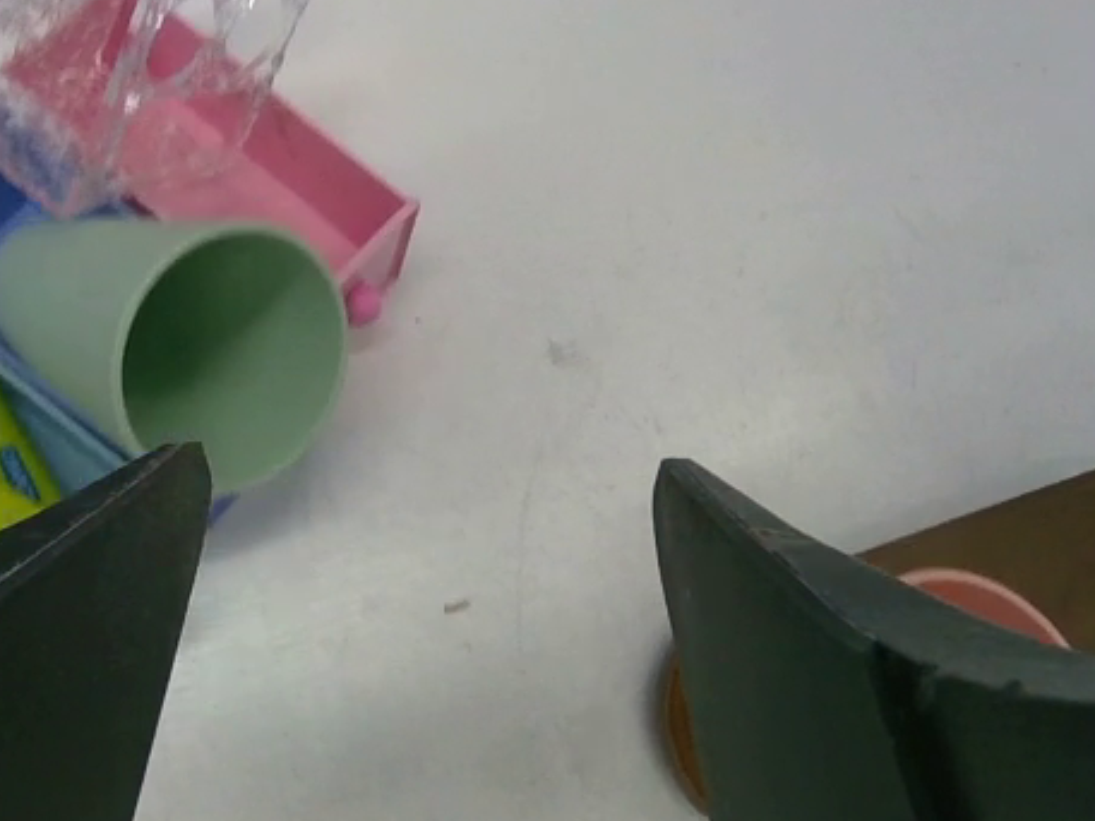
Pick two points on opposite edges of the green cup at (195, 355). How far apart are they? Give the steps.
Real size ~ 11.5 cm
Opposite edges: (15, 348), (344, 362)
Size in pixels = sqrt((344 - 15)**2 + (362 - 348)**2) = 329 px
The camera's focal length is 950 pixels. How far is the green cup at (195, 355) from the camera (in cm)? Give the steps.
Depth = focal length * real size / size in pixels = 950 * 11.5 / 329 = 33.2 cm
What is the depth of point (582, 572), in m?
0.423
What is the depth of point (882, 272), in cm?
50.0
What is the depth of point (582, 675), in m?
0.408
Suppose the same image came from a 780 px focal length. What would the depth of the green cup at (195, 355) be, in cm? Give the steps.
Depth = focal length * real size / size in pixels = 780 * 11.5 / 329 = 27.3 cm
